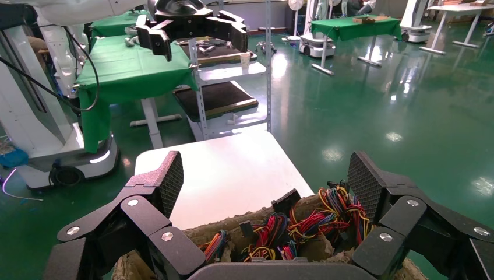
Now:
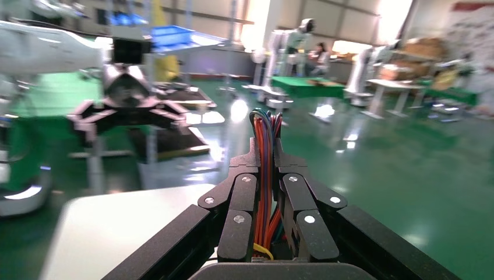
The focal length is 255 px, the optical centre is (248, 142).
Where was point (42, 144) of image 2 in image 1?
[106, 110]
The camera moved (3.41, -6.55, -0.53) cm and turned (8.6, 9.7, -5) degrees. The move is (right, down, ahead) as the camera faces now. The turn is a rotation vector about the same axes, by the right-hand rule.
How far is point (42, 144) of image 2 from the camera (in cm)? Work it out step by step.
Same point in image 1: (106, 110)
Lens distortion: small
Without the rotation = (106, 110) rotated by (-8.6, -9.7, 5) degrees = (47, 131)
Parallax in y = 131 − 144 = -13 px
Pixels from centre = 131 − 142 = -11 px
Depth = (focal length × move down − pixels from centre × move ahead) / parallax = (255 × (-6.55) − (-11) × (-0.53)) / (-13) = (-1670.25 − 5.83) / (-13) = -1676.08 / (-13) = 128.9 cm
